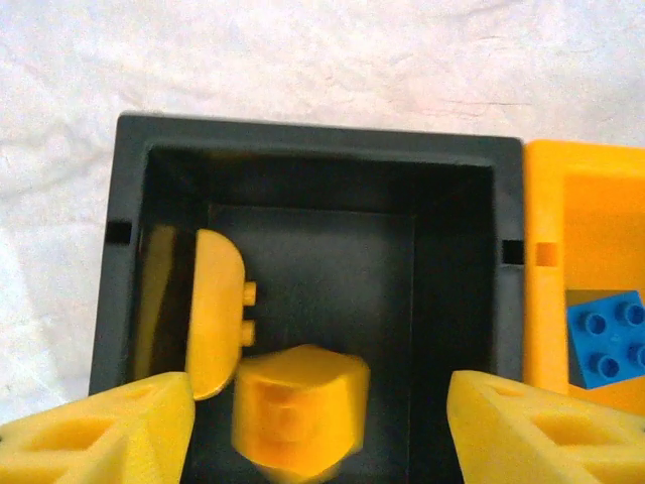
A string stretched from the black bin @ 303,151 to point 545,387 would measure 9.5 cm.
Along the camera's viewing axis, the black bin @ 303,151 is 11.5 cm out.
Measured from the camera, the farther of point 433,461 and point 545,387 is point 433,461.
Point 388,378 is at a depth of 18.2 cm.
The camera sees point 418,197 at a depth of 15.4 cm.
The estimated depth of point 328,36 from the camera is 20.2 cm.
